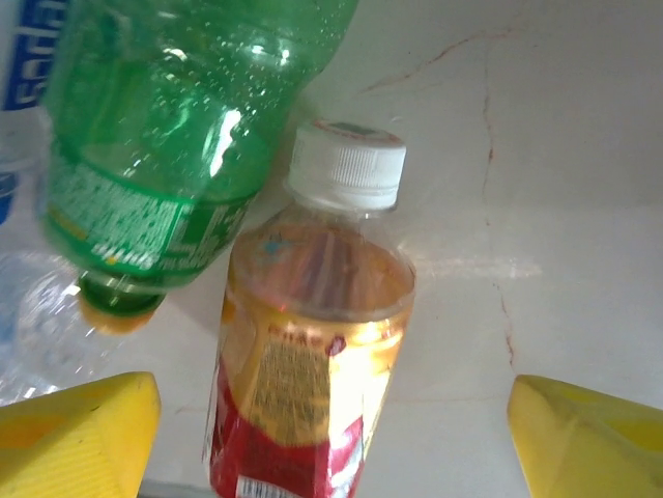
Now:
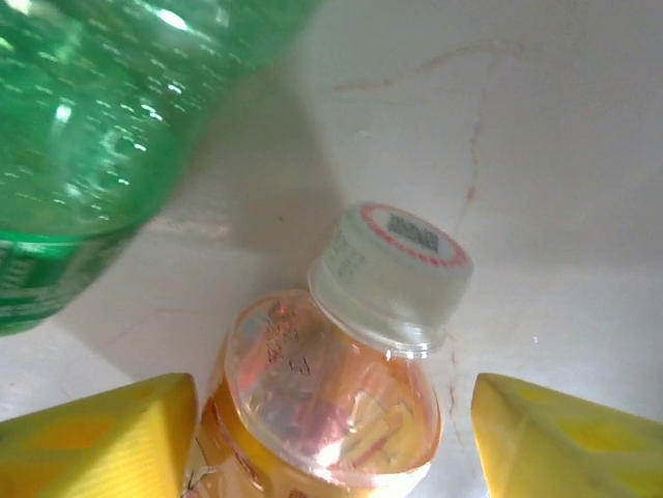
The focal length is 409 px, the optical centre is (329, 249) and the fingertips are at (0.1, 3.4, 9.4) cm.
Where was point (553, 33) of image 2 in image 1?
[532, 15]
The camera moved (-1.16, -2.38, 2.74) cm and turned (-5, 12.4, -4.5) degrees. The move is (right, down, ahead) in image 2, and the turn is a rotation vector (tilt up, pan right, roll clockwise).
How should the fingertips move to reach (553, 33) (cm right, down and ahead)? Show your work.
In image 1: (532, 15)
Lens distortion: small
Without the rotation = (532, 15) rotated by (5, -12.4, 4.5) degrees = (456, 1)
Disparity in x = 456 - 553 = -97 px
Pixels from centre = 456 - 329 = 127 px
Depth = (focal length * move right - pixels from centre * move ahead) / disparity = (409 * (-1.16) - 127 * 2.74) / (-97) = (-474.44 - 347.98) / (-97) = -822.42 / (-97) = 8.5 cm
Right of the camera = (x - centre x) * depth / focal length = (553 - 329) * 8.5 / 409 = 4.7 cm
Down from the camera = (y - centre y) * depth / focal length = (33 - 249) * 8.5 / 409 = -4.5 cm
From the fingertips = (right, down, depth) - fingertips = (4.7, -4.5, 8.5) - (0.1, 3.4, 9.4) = (4.6, -7.9, -0.9) cm
Would closing now pinch that exact spot? no
